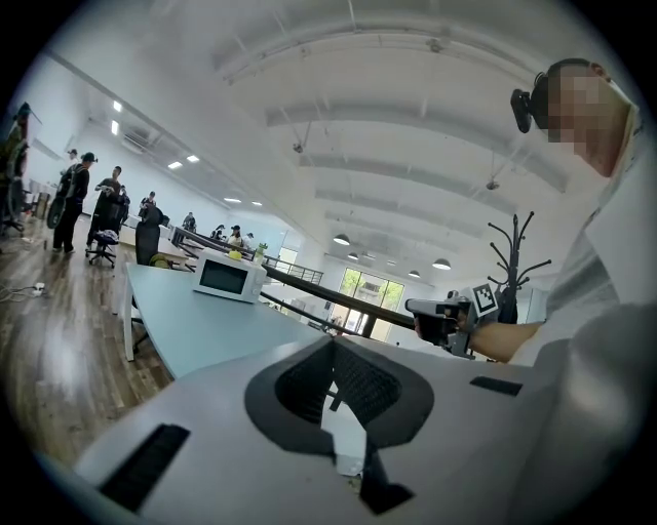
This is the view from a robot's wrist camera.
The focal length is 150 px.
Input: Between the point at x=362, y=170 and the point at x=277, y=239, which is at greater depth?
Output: The point at x=277, y=239.
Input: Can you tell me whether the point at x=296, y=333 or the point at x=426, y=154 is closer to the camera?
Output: The point at x=296, y=333.
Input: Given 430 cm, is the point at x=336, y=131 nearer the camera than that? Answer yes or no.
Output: Yes.
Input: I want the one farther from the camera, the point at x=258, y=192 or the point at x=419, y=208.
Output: The point at x=419, y=208.
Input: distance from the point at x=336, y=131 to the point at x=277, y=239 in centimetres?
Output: 430 cm.
